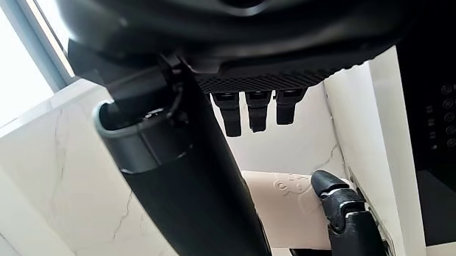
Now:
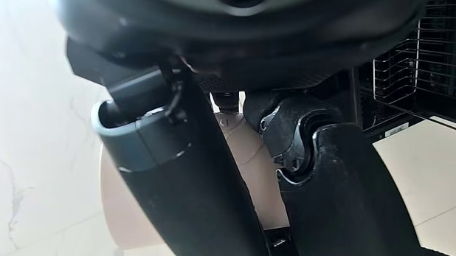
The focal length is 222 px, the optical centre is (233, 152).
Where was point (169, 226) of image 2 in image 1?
on the gripper
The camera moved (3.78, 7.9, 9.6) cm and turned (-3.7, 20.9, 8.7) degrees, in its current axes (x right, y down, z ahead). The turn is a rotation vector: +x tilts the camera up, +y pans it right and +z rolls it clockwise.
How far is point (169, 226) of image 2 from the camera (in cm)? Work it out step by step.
Same point in image 1: it moves with the camera, so can't triangulate
Depth: about 6.9 cm
